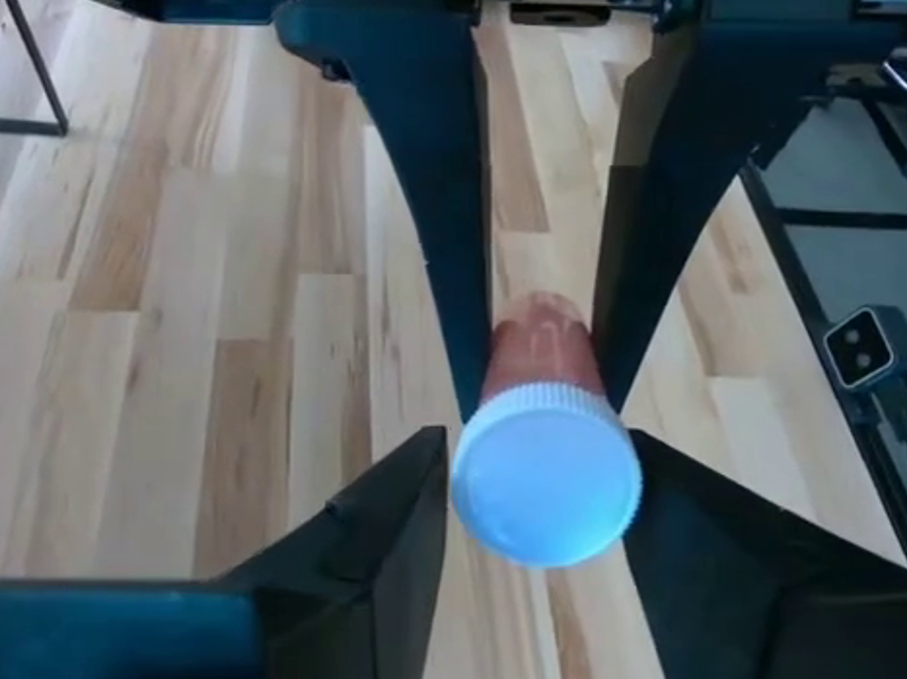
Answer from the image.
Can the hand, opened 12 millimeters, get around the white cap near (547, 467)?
no
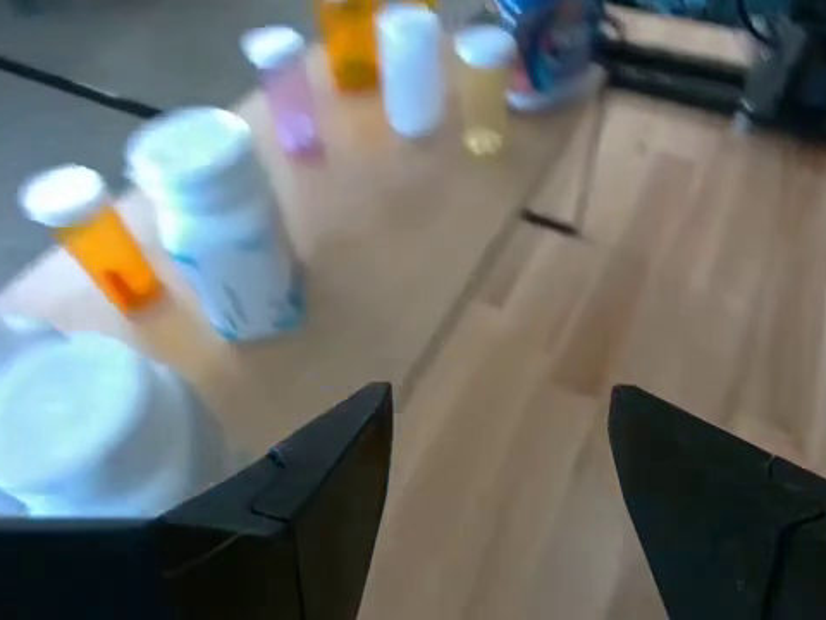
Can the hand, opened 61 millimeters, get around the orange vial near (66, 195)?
yes
